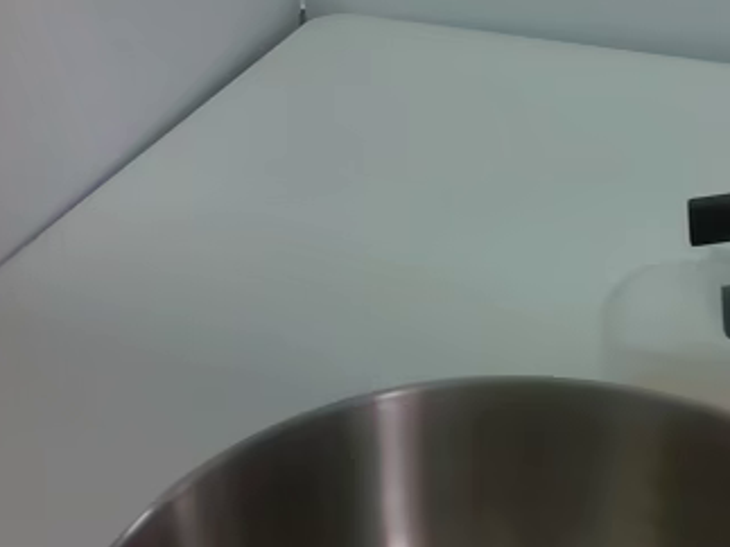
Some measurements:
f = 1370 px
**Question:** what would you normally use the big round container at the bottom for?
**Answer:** It looks like a pot or bowl, normally used for holding, mixing or cooking food.

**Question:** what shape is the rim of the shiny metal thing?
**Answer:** The visible part of the rim is a smooth curved arc, like part of a circle.

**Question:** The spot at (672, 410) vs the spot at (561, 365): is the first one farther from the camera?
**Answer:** no

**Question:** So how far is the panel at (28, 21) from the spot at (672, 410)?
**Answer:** That's roughly 35.2 cm.

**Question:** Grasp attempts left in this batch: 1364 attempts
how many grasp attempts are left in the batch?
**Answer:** There are 1364 grasp attempts left.

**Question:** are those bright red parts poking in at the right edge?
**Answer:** No, they're black.

